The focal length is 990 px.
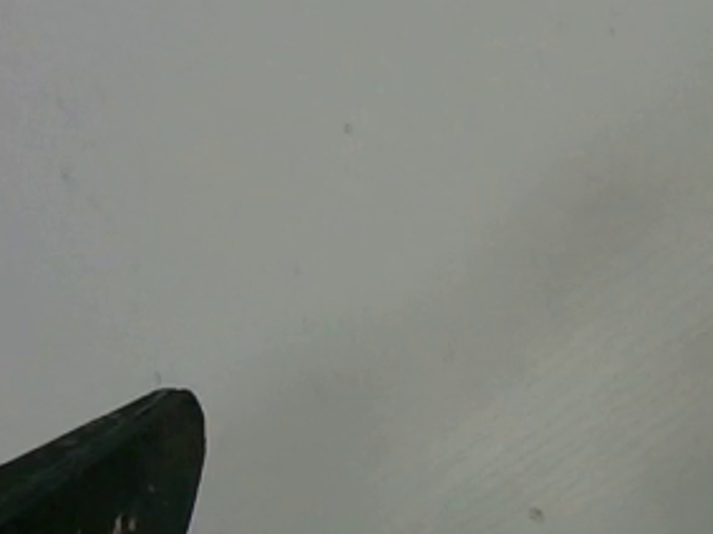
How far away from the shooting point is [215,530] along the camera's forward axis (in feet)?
1.231

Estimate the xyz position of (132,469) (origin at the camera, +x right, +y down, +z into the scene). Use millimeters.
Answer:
(-28, 26, 132)

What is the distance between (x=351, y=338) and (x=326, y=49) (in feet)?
0.386

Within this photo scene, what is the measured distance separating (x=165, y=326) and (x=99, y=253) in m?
0.047

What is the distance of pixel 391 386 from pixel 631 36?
0.152 metres

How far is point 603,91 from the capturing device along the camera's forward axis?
34.5 centimetres

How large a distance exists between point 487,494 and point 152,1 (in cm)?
25.7

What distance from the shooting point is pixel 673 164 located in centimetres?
32.7

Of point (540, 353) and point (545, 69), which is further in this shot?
point (545, 69)

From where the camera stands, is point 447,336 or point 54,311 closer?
point 447,336

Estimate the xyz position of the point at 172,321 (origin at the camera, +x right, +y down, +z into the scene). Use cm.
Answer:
(-7.0, 2.2, 40.4)

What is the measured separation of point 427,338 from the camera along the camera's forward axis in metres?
0.354

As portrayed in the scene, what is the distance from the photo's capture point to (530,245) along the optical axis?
34.4cm

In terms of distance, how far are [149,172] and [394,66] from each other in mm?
113

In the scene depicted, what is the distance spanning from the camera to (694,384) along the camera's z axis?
0.308 m

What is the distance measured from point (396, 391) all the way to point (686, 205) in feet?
0.398

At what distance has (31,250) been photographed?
443mm

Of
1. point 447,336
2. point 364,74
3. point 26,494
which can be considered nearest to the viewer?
point 26,494

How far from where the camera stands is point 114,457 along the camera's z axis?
12.7cm

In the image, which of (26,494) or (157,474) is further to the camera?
(157,474)

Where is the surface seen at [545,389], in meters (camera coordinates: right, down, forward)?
(0.064, 0.042, 0.330)

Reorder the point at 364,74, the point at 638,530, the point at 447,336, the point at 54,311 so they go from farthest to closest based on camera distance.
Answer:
the point at 54,311 → the point at 364,74 → the point at 447,336 → the point at 638,530

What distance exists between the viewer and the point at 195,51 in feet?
1.407
